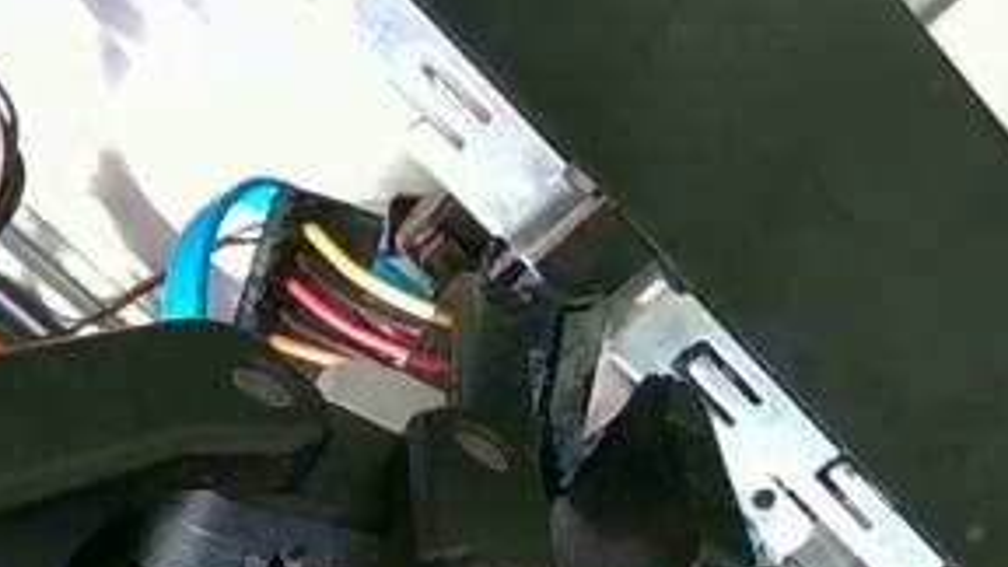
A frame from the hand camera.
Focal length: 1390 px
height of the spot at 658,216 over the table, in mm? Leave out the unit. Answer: 176
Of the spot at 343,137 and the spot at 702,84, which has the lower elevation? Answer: spot at 343,137
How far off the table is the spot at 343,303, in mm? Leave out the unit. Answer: 157
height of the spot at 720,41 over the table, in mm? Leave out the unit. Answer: 176
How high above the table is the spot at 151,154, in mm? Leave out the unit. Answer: 0
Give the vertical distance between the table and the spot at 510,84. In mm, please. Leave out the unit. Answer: 176
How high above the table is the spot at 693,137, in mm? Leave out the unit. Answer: 176
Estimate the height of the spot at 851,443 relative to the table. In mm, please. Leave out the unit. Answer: 177
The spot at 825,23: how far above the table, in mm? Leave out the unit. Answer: 176
